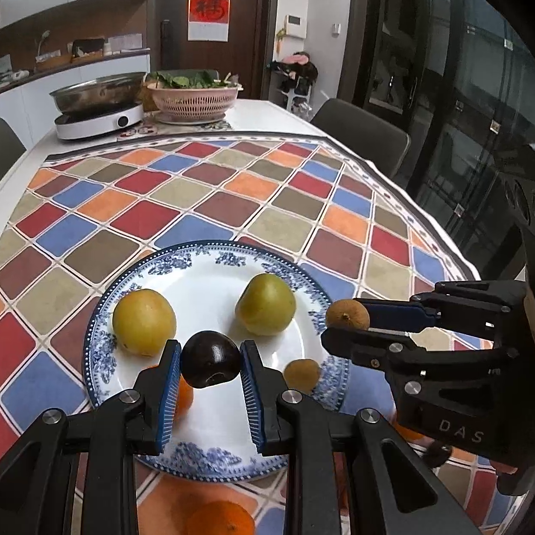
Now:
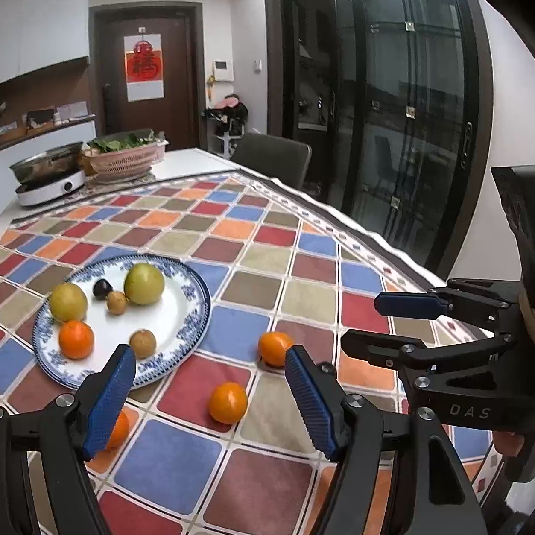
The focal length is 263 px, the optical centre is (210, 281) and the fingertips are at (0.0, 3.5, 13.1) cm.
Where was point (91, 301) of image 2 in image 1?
[176, 313]
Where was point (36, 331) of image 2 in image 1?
[89, 354]
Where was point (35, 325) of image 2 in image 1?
[87, 346]
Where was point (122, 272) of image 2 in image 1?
[219, 268]
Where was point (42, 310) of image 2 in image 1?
[96, 319]
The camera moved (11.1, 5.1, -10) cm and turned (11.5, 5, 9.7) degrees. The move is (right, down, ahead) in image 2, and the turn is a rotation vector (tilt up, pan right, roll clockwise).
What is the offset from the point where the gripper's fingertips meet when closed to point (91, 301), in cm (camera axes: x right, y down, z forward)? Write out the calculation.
Match in image 1: (176, 313)
Lens distortion: small
Without the rotation = (176, 313) rotated by (-11.5, -5, -9.7) degrees = (161, 377)
Parallax in y = 377 − 301 = 76 px
Pixels from centre = 377 − 281 = 96 px
Depth = (focal length × move down − pixels from centre × move ahead) / parallax = (263 × 5.1 − 96 × (-10)) / 76 = (1341.3 − (-960)) / 76 = 2301.3 / 76 = 30.3 cm
Right of the camera ≈ -14.8 cm
Down from the camera ≈ 2.5 cm
Offset = (right, down, depth) − fingertips = (-14.8, 2.5, 30.3) − (0.0, 3.5, 13.1) = (-14.8, -1.0, 17.2) cm
Would closing now pinch that exact spot? no
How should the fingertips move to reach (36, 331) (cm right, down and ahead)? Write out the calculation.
Match in image 1: (89, 354)
Lens distortion: noticeable, but triangulation still works here
Without the rotation = (89, 354) rotated by (-11.5, -5, -9.7) degrees = (68, 445)
Parallax in y = 445 − 331 = 114 px
Pixels from centre = 445 − 281 = 164 px
Depth = (focal length × move down − pixels from centre × move ahead) / parallax = (263 × 5.1 − 164 × (-10)) / 114 = (1341.3 − (-1640)) / 114 = 2981.3 / 114 = 26.2 cm
Right of the camera ≈ -20.9 cm
Down from the camera ≈ 6.0 cm
Offset = (right, down, depth) − fingertips = (-20.9, 6.0, 26.2) − (0.0, 3.5, 13.1) = (-20.9, 2.5, 13.1) cm
Would closing now pinch that exact spot? no
